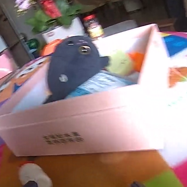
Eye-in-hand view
Between the red cap at <92, 17> and the dark grey plush at <71, 66>, the one more in the foreground is the dark grey plush.
Between the spot at pixel <35, 48> and the spot at pixel <148, 36>, the one more in the foreground is the spot at pixel <148, 36>.
Between the spot at pixel <133, 1> and the spot at pixel <146, 165>, the one more in the foreground is the spot at pixel <146, 165>.
Between the spot at pixel <140, 10> and the spot at pixel <34, 131>, the one more in the foreground is the spot at pixel <34, 131>.
From the lens, the spot at pixel <97, 120> is about 0.193 m away.
As the crow flies, the red cap at <92, 17> to the dark grey plush at <71, 66> is 1.132 m.
